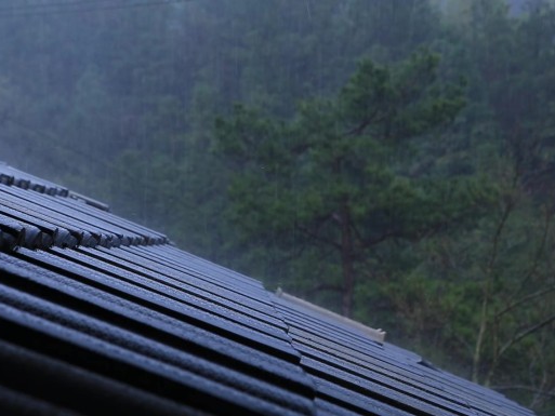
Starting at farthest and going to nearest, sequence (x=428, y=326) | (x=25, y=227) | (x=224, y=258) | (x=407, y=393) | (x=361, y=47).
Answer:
(x=361, y=47), (x=224, y=258), (x=428, y=326), (x=407, y=393), (x=25, y=227)

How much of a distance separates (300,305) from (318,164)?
15216 mm

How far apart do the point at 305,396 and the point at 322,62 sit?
114 ft

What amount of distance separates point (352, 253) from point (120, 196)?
41.4ft

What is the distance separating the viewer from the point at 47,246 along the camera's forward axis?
2018 millimetres

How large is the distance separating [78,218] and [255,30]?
3495 centimetres

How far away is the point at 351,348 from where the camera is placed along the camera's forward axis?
335 cm

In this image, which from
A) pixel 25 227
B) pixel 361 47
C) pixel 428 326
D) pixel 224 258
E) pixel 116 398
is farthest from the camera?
pixel 361 47

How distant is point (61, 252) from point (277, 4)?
36.8 m

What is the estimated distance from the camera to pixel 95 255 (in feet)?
7.96

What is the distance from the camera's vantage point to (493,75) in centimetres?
3405

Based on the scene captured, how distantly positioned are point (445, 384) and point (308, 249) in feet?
63.1

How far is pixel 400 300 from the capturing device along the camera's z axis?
65.8ft

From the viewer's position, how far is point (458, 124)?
3024 centimetres

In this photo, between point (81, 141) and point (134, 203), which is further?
point (81, 141)

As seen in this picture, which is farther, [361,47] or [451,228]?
[361,47]

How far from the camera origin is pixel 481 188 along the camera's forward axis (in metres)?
20.5

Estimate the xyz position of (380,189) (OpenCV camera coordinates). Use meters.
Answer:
(2.28, -0.41, 20.90)

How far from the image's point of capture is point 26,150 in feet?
130

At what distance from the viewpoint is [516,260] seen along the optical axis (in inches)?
890

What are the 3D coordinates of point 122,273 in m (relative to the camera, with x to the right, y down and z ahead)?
(-0.35, 0.15, 2.15)

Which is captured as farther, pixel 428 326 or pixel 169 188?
pixel 169 188

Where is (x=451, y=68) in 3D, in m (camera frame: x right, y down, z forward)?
(6.06, -4.86, 32.77)
